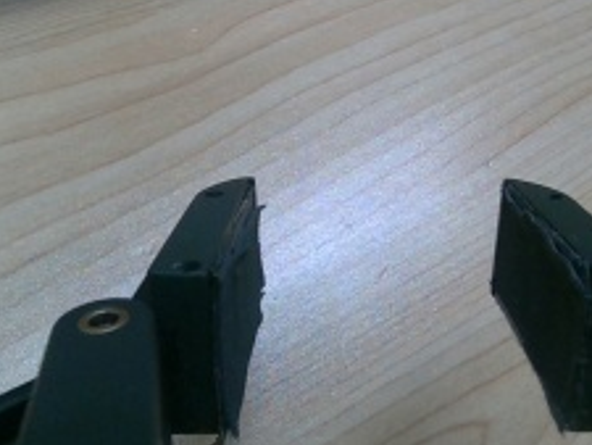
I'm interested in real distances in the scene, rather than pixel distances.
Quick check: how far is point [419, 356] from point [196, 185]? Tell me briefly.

Around 0.07 meters.

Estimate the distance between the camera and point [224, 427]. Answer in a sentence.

The camera is 0.08 meters from point [224, 427].

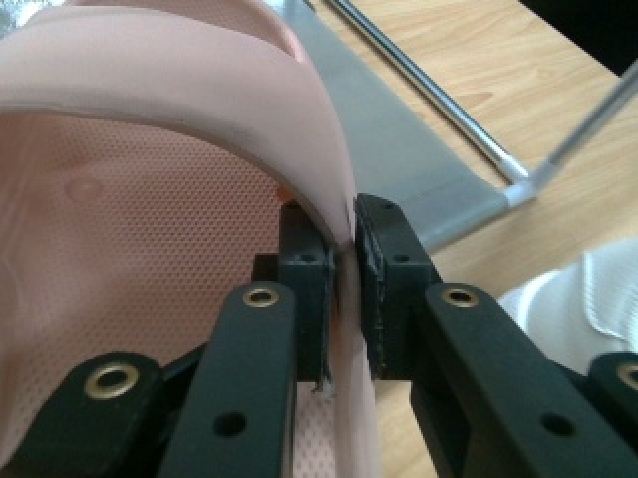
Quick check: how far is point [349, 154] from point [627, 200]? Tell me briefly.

Around 0.19 meters.

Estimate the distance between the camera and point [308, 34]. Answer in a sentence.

The camera is 0.29 meters from point [308, 34].

